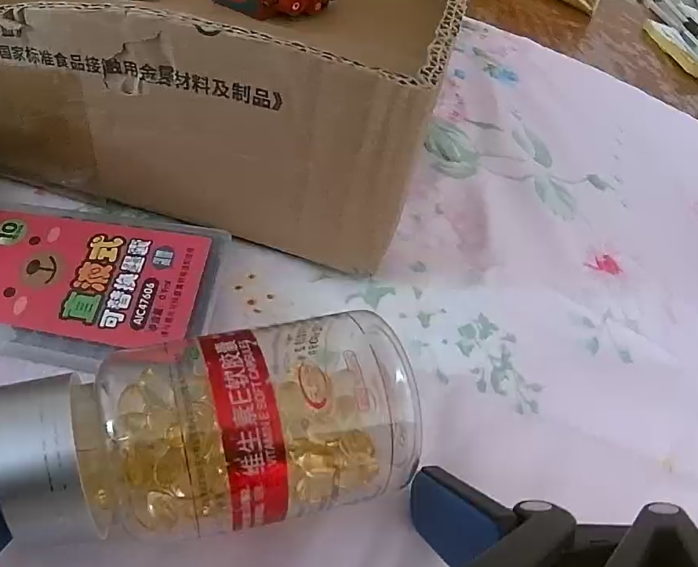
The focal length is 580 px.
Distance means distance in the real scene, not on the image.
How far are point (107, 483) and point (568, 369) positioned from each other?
0.495 feet

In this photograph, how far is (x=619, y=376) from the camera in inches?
7.58

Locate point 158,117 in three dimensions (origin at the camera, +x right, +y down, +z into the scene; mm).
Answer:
(-52, -48, 155)

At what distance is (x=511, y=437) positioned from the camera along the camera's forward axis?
16.9 cm

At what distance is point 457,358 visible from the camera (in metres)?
0.18

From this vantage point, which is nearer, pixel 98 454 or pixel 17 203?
pixel 98 454

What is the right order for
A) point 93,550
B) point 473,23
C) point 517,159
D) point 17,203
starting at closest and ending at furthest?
point 93,550, point 17,203, point 517,159, point 473,23

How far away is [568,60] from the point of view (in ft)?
1.12

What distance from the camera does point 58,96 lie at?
15.7 cm

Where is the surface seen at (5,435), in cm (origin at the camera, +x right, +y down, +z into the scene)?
(-6.8, 3.0, 9.9)

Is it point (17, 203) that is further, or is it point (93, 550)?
point (17, 203)

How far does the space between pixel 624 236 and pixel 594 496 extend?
0.12m

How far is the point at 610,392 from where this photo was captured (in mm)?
188

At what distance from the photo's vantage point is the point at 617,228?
243mm

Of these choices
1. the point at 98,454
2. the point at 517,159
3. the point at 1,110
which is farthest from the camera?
the point at 517,159

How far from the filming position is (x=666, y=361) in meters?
0.20

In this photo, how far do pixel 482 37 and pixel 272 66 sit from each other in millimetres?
243

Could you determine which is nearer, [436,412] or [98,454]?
[98,454]

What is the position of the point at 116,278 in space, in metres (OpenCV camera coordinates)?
(-0.069, -0.002, 0.165)

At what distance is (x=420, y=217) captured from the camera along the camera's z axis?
0.22m

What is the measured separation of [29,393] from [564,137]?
0.871 feet

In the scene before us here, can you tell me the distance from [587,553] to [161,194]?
0.16 meters

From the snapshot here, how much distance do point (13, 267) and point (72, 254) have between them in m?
0.02
